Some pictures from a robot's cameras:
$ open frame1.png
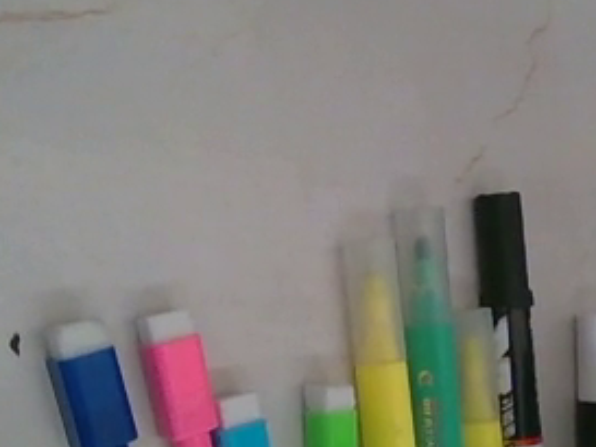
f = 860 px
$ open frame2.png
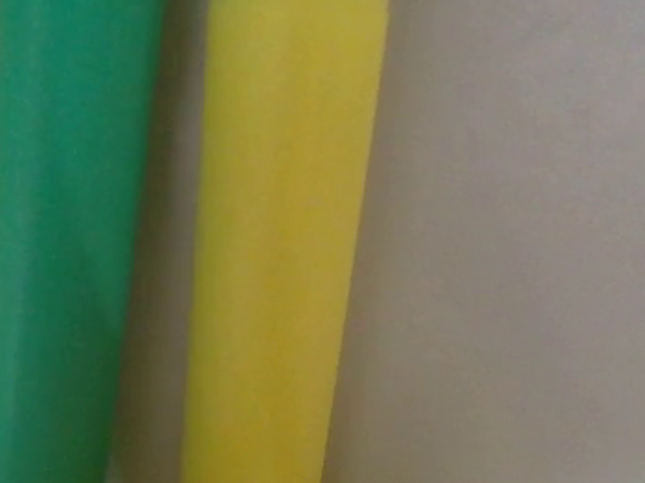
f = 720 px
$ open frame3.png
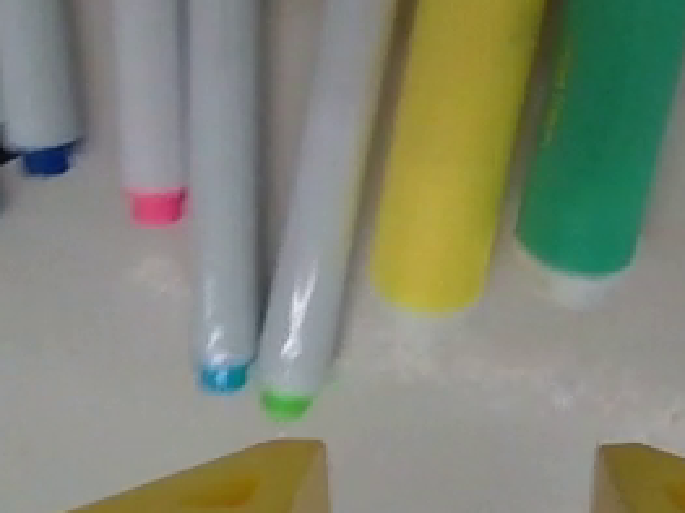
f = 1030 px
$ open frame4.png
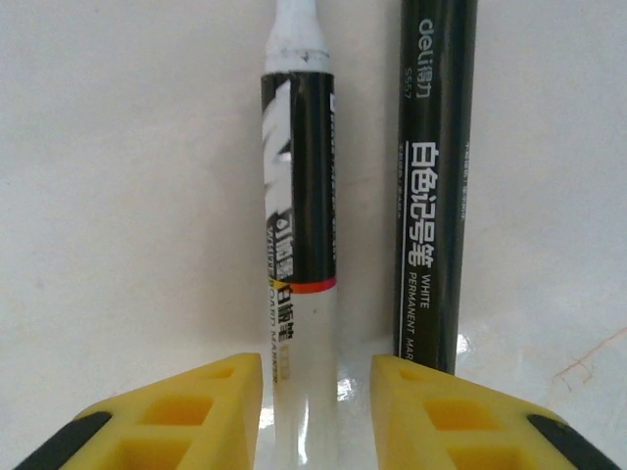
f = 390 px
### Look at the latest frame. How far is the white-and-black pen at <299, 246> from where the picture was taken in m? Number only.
0.076

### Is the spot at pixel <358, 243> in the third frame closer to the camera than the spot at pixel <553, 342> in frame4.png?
no

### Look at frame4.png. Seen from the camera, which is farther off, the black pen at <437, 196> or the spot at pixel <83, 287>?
spot at pixel <83, 287>

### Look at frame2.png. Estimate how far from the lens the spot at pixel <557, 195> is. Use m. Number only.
0.074

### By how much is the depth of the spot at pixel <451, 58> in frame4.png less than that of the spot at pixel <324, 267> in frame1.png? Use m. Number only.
0.174

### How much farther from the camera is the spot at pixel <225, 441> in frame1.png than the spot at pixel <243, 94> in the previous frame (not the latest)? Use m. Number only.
0.081

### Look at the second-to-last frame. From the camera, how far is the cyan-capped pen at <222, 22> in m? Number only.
0.132

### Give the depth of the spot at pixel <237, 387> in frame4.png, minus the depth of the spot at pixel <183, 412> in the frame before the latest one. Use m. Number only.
-0.094

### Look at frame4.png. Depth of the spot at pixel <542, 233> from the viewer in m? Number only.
0.097

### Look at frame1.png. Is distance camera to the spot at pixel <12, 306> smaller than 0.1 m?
no

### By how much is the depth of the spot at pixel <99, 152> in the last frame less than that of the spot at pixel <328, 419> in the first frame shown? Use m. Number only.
0.141

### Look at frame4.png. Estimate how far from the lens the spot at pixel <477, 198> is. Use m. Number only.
0.094

